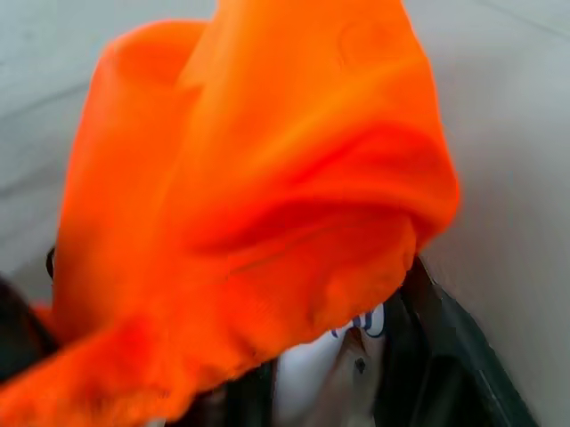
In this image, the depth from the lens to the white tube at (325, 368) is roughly 6.6 cm.
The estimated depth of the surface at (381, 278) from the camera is 6.0 cm.
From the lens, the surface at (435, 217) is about 6.8 cm away.
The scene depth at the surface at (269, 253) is 5.8 cm.
